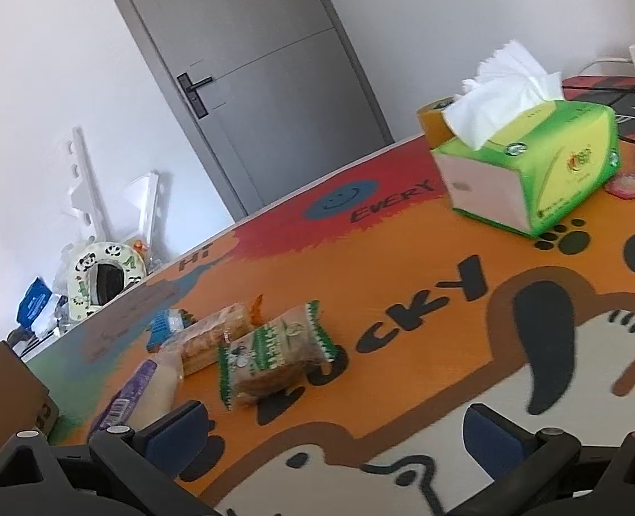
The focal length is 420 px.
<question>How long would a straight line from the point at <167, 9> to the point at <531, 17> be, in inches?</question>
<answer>Approximately 63in.</answer>
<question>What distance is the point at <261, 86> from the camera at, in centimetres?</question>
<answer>Approximately 184cm.</answer>
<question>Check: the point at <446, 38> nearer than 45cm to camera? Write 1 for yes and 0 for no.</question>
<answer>0</answer>
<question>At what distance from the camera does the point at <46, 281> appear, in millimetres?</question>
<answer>Approximately 1904mm.</answer>
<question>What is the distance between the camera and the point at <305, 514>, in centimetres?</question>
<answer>Approximately 17cm.</answer>
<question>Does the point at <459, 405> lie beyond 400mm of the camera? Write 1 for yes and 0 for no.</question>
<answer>0</answer>
